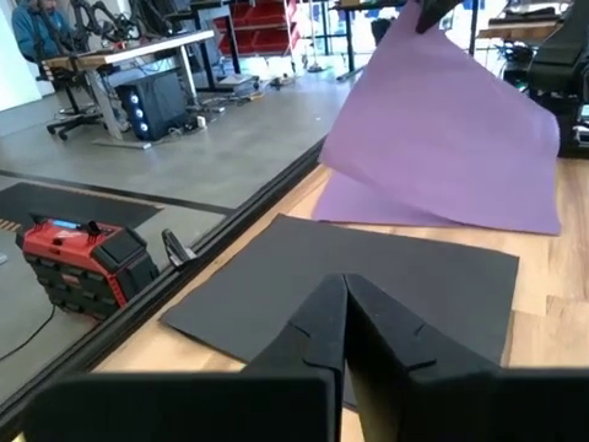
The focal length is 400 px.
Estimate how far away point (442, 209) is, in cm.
50.0
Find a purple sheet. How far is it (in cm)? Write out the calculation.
Location: (444, 140)
Edges: (342, 109), (555, 122)
Span in pixels = √((555 - 342)² + (122 - 109)²) = 213 px
Real span ≈ 28.1 cm
Distance from the camera = focal length · real span / span in pixels = 400 · 28.1 / 213 = 52.8 cm
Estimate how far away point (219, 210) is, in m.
2.25
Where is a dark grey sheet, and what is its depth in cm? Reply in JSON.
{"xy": [452, 280], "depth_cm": 40.3}
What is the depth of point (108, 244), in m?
1.28
